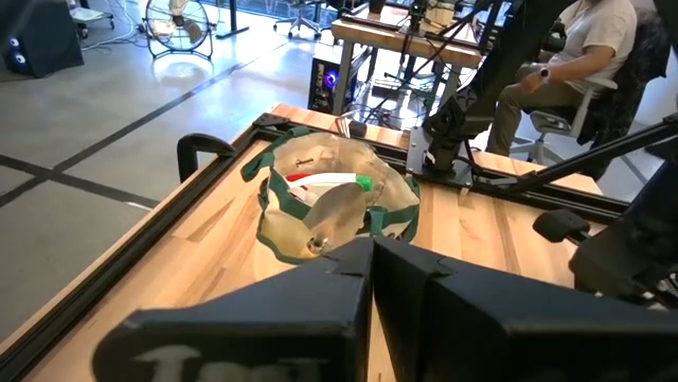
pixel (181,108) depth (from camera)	8.6 feet
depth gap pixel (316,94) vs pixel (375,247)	7.9 feet
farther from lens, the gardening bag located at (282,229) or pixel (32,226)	pixel (32,226)
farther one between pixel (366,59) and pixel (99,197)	pixel (366,59)
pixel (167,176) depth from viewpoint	6.4 feet
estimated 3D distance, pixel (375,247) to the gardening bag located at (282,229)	0.8 feet
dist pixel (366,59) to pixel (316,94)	1.8 feet
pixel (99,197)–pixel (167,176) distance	1.1 feet
